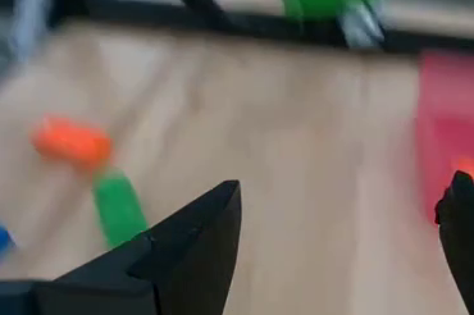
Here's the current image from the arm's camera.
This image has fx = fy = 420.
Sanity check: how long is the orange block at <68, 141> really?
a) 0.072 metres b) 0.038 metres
a
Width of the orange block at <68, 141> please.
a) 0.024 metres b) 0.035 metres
b
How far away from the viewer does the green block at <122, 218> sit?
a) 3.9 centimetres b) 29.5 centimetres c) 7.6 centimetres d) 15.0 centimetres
b
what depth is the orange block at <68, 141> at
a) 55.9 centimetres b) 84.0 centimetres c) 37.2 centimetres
c
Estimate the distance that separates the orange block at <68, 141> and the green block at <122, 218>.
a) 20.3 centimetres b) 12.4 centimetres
b
